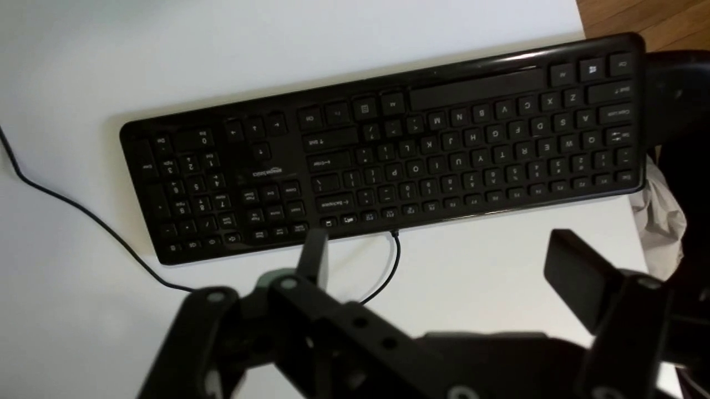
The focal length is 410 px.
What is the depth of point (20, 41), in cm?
34.3
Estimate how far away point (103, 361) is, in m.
0.454
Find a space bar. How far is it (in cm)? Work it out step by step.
Location: (486, 87)
Endpoints: (410, 101), (544, 77)
Apparent size = √((544 - 410)² + (101 - 77)²) = 136 px
True size ≈ 11.1 cm
Depth = focal length · true size / apparent size = 410 · 11.1 / 136 = 33.5 cm
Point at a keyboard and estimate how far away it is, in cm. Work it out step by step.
Location: (474, 137)
Endpoints: (136, 194), (642, 110)
Apparent size = √((642 - 136)² + (194 - 110)²) = 513 px
True size ≈ 44.6 cm
Depth = focal length · true size / apparent size = 410 · 44.6 / 513 = 35.6 cm
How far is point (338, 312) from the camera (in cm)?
9.5
